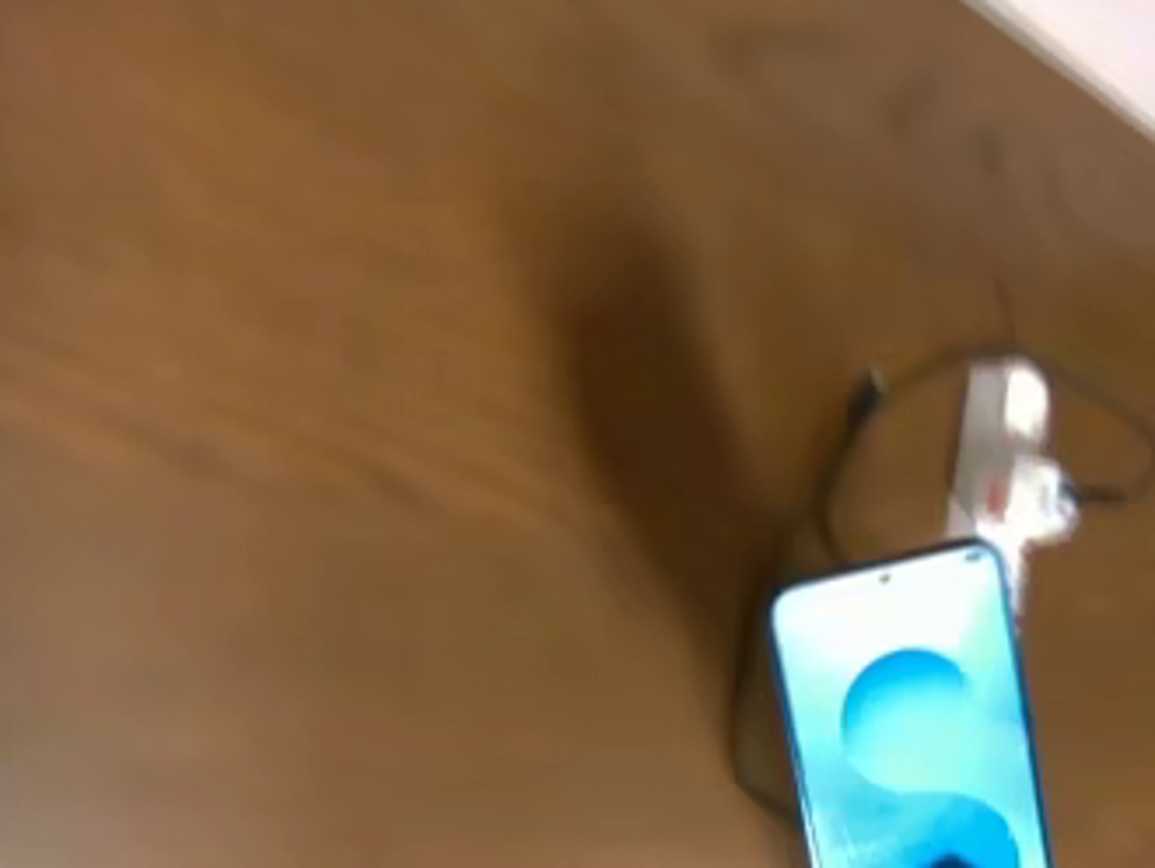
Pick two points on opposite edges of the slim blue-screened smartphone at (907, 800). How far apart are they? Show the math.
Real size ≈ 7.3 cm
Edge pixels: (805, 818), (1033, 780)
Size in pixels = sqrt((1033 - 805)^2 + (818 - 780)^2) = 231 px
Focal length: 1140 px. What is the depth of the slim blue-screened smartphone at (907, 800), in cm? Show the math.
Depth = focal length * real size / size in pixels = 1140 * 7.3 / 231 = 36.0 cm
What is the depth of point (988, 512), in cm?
69.5
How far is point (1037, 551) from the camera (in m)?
0.81
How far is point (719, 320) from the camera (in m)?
0.58
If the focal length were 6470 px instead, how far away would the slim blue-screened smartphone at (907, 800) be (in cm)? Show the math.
Depth = focal length * real size / size in pixels = 6470 * 7.3 / 231 = 204.5 cm
